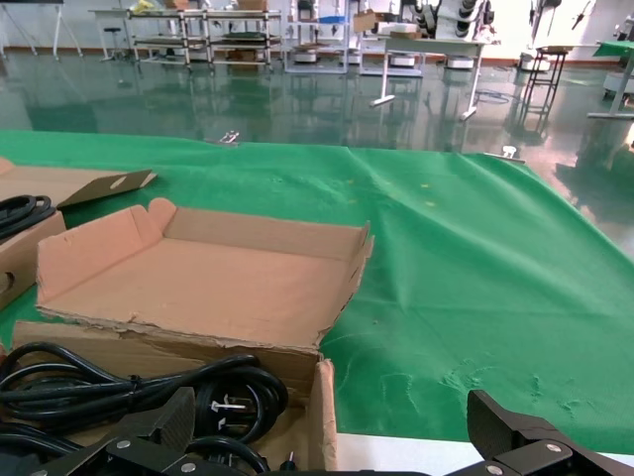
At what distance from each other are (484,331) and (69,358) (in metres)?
0.33

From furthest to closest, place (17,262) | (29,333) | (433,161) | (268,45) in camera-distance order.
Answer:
(268,45) → (433,161) → (17,262) → (29,333)

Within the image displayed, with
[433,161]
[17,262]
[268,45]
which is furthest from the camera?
[268,45]

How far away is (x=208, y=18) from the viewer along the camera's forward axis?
426.9cm

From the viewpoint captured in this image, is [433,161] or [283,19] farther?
[283,19]

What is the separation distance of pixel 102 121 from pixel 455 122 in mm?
2795

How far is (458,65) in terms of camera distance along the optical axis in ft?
14.29

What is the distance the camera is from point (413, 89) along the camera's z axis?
3788mm

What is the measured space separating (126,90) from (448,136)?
3050 millimetres

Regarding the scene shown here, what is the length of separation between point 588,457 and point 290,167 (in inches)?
22.74

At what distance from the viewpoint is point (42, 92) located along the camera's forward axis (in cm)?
366.9

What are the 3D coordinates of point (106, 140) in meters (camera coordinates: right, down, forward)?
(-0.410, -0.192, 0.743)

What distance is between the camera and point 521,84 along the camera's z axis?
4.06 metres

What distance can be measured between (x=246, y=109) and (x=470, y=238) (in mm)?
3161

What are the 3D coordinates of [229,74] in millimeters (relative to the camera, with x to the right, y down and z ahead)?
(-987, -1813, 4250)

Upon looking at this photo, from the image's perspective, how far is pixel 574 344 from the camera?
1.059ft

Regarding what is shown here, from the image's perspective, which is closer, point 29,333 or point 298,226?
point 29,333

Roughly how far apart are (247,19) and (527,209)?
176.84 inches

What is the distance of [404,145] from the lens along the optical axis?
2677 millimetres

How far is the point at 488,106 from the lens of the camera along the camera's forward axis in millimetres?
3431

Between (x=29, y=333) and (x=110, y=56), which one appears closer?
(x=29, y=333)

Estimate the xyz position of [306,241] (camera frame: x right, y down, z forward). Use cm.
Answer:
(-1.4, 0.2, 42.9)

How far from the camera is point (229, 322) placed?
0.962ft
